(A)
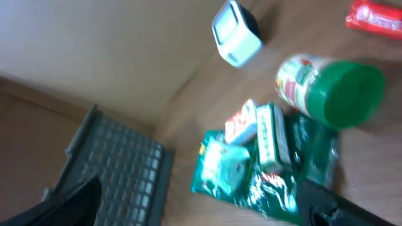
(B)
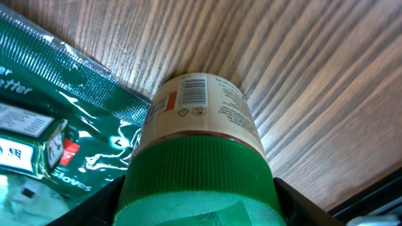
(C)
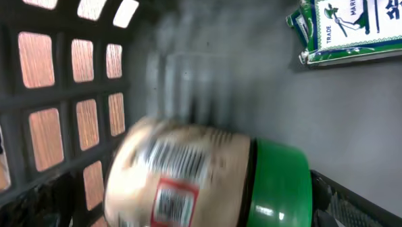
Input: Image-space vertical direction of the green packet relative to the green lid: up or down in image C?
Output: up
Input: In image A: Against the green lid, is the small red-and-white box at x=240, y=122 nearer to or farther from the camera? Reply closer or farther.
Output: farther
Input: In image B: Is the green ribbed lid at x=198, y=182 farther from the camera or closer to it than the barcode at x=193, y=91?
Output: closer
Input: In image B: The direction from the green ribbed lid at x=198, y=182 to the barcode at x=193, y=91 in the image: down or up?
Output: up
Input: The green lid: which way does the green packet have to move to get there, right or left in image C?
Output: left
